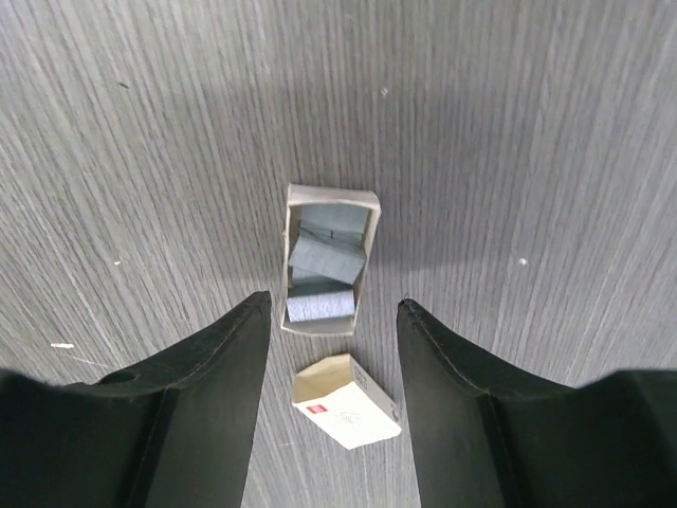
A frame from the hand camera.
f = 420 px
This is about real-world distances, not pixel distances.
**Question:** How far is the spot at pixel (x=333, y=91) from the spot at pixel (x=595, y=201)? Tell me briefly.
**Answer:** Somewhere around 11 cm.

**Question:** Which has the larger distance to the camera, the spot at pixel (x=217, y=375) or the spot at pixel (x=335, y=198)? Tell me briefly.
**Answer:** I think the spot at pixel (x=335, y=198).

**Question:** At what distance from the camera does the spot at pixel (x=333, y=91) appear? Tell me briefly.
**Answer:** It's 12 cm away.

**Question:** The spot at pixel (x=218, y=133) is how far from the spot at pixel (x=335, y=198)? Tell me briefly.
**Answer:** They're about 4 cm apart.

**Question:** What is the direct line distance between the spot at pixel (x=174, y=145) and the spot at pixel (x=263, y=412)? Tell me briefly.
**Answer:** Best guess: 15 cm.

